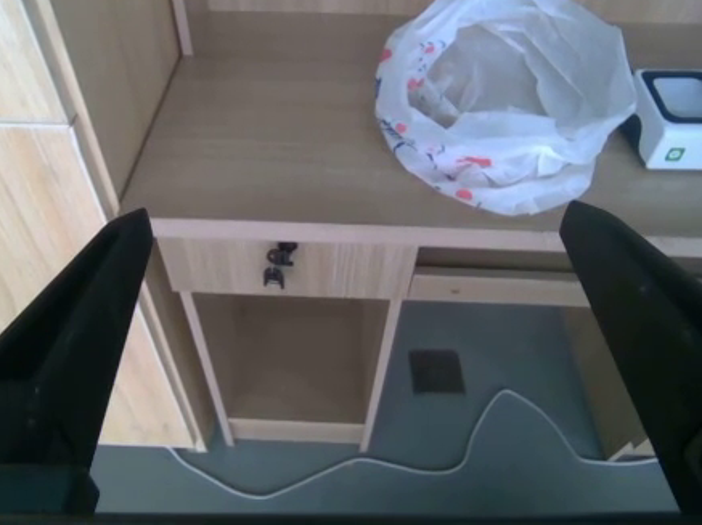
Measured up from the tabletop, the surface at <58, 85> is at 145 mm.
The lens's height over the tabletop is 404 mm.
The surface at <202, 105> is 0 mm above the tabletop.
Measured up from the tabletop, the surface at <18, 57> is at 171 mm.
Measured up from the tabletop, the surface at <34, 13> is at 203 mm.
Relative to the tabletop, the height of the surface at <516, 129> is 81 mm.
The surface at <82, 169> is 61 mm above the tabletop.
